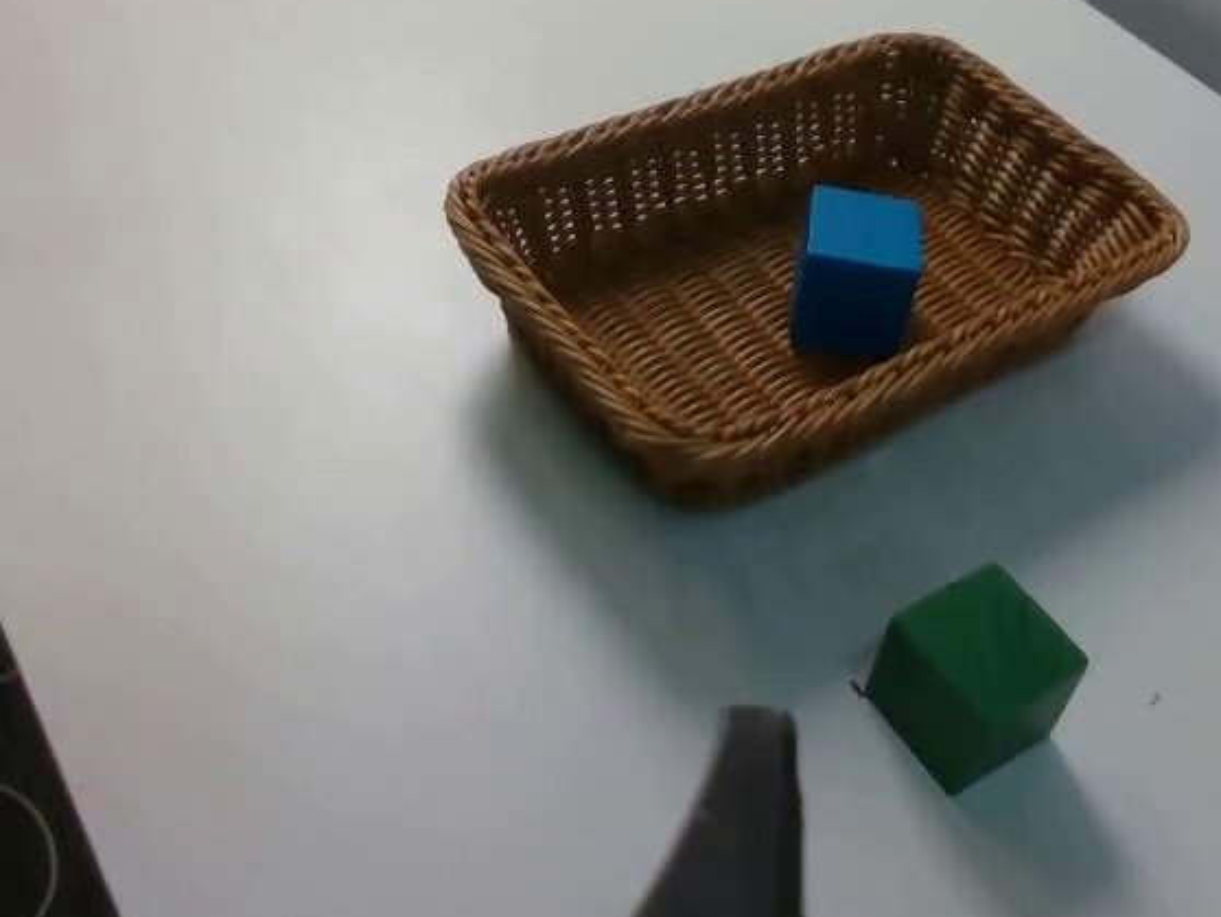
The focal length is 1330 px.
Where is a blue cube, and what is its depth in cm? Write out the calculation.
Location: (854, 270)
Edge pixels: (843, 360), (873, 192)
Apparent span = sqrt((873 - 843)^2 + (360 - 192)^2) = 171 px
Real span ≈ 7.6 cm
Distance from the camera = focal length * real span / apparent span = 1330 * 7.6 / 171 = 59.1 cm
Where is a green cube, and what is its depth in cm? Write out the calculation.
Location: (979, 677)
Edge pixels: (900, 736), (1046, 614)
Apparent span = sqrt((1046 - 900)^2 + (736 - 614)^2) = 190 px
Real span ≈ 6.8 cm
Distance from the camera = focal length * real span / apparent span = 1330 * 6.8 / 190 = 47.6 cm
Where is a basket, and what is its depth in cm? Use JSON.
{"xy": [574, 351], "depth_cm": 50.1}
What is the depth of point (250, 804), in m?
0.442
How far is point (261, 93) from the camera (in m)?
0.702
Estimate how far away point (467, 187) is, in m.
0.562
